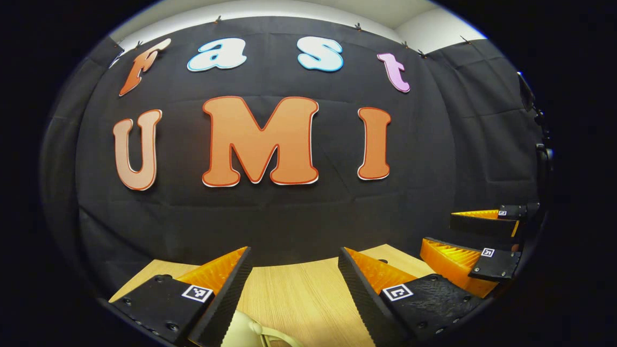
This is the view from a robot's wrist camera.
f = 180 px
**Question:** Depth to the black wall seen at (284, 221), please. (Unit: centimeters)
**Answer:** 59.3 cm.

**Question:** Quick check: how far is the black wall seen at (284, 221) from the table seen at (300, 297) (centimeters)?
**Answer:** 31.7 cm.

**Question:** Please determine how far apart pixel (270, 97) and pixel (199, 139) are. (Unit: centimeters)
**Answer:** 28.5 cm.

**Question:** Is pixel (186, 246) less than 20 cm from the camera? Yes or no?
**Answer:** No.

